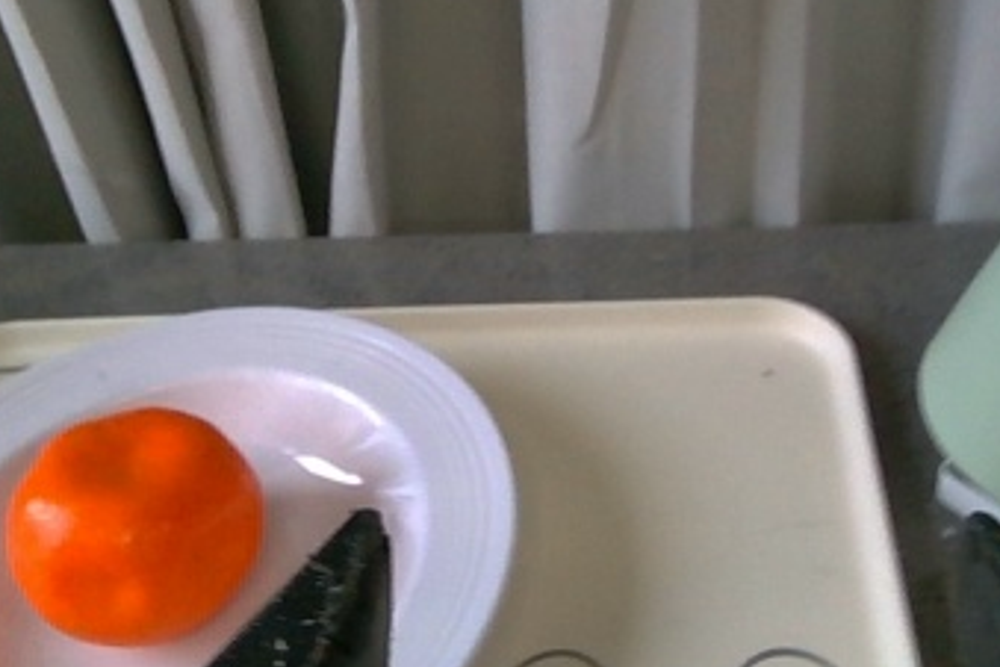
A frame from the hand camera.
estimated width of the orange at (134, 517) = 2.9 inches
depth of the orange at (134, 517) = 13.4 inches
